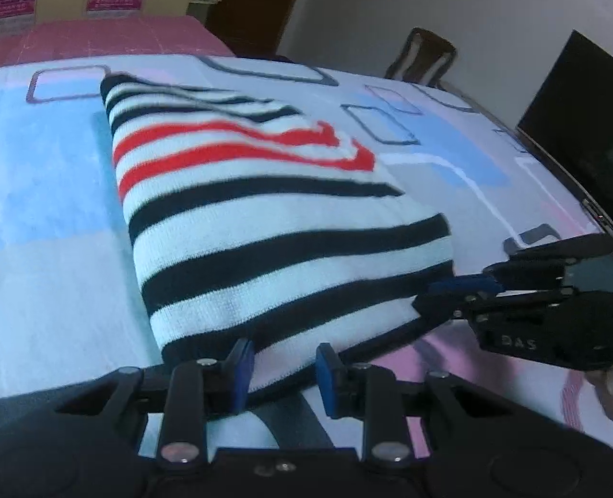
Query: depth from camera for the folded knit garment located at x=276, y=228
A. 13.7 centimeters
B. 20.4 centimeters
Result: B
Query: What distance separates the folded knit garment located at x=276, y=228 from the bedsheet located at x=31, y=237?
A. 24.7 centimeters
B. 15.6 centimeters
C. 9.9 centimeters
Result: B
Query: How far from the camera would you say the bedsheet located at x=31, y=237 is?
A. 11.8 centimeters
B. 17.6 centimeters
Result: B
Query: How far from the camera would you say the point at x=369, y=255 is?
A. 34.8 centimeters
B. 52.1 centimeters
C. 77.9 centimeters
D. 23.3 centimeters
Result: D
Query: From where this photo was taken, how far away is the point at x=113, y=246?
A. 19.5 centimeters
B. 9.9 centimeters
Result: A
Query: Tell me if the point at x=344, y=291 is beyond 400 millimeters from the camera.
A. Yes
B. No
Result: B
